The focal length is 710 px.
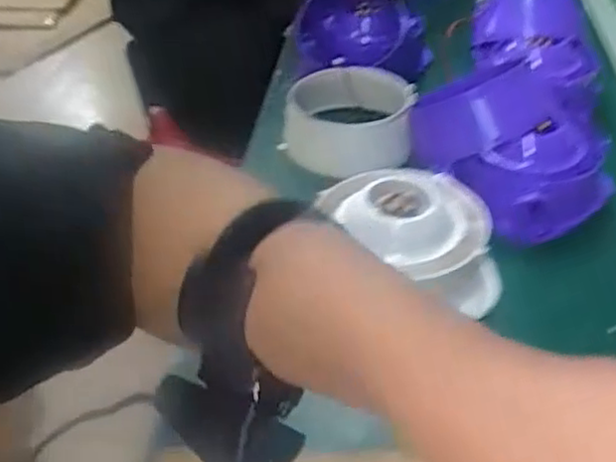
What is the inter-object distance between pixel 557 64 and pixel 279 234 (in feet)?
1.77

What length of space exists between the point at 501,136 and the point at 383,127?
113 millimetres

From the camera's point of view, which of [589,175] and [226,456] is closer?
[226,456]

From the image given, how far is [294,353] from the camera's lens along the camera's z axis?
10.69 inches

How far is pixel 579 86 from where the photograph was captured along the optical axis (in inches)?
28.04

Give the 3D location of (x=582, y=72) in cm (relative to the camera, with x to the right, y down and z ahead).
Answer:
(28.5, -16.5, 70.7)

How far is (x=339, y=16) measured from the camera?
31.50 inches

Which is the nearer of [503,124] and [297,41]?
[503,124]

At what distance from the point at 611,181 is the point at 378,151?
21.0 cm

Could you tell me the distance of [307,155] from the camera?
0.70 metres

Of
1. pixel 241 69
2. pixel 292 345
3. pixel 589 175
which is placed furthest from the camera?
pixel 241 69

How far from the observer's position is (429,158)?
0.62 metres

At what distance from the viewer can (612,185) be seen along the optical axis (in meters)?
0.59

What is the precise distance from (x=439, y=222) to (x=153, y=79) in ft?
3.61

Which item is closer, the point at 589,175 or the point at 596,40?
the point at 589,175

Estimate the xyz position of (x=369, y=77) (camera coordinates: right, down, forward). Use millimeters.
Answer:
(62, -154, 705)

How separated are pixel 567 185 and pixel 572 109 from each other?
18.5cm

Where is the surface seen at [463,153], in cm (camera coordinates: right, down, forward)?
(13.2, -6.6, 58.7)

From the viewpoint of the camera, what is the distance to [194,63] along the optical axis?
54.50 inches

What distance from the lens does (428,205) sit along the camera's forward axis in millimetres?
497

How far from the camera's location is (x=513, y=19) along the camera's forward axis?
2.401 feet

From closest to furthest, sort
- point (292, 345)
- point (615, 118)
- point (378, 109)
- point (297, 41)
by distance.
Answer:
point (292, 345) < point (615, 118) < point (378, 109) < point (297, 41)

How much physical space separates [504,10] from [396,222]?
355 millimetres
